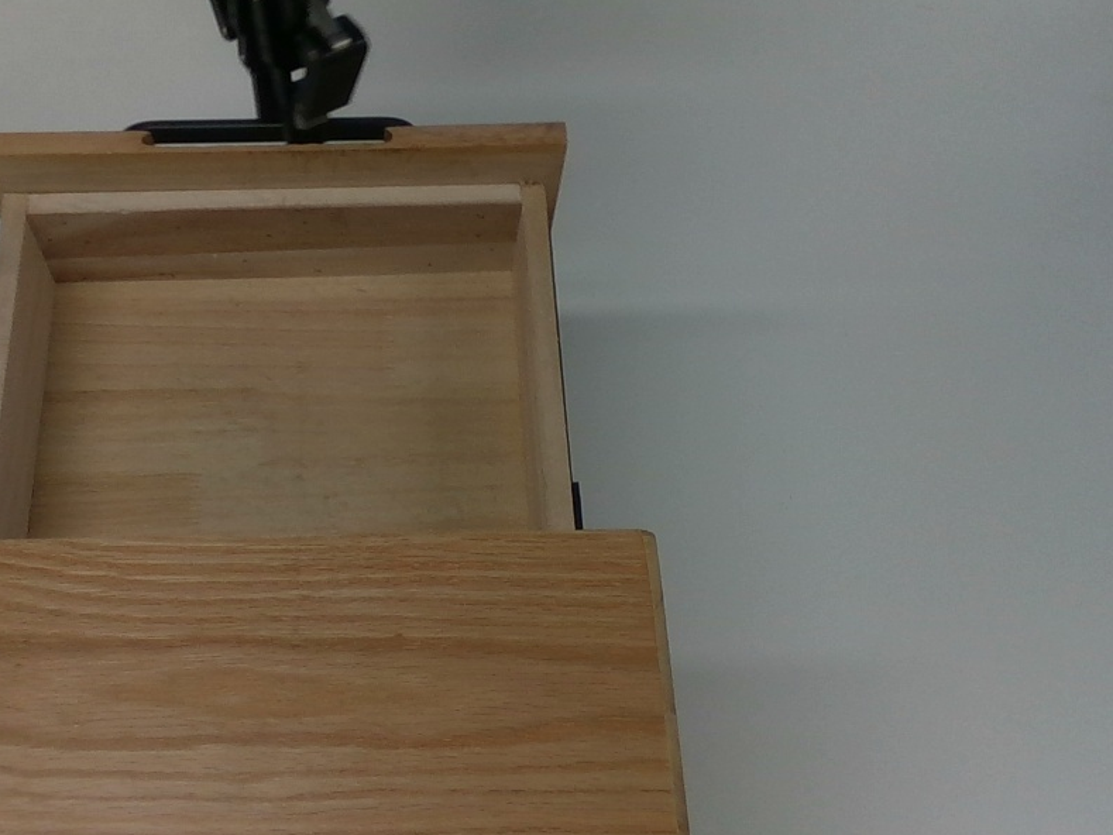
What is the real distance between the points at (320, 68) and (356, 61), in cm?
2.1
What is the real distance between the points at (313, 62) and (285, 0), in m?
0.032
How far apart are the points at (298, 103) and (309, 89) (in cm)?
1.8
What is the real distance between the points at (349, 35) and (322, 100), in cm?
5.0
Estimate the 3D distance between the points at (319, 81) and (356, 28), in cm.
3.1
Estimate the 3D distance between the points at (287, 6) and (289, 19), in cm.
0.7
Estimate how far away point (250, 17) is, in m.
0.648
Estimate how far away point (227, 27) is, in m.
0.674
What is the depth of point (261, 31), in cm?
62.2
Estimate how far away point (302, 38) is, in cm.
63.9
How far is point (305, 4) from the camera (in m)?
0.591
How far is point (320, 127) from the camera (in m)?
0.670
